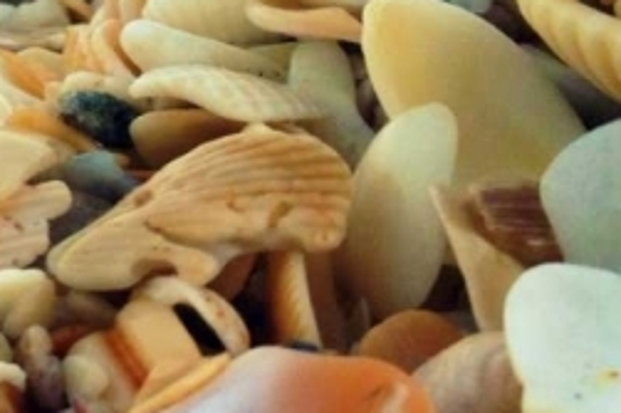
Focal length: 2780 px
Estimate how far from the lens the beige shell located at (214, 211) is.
Estimated at 8.3 inches.
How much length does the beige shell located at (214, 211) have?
Approximately 0.9 inches.
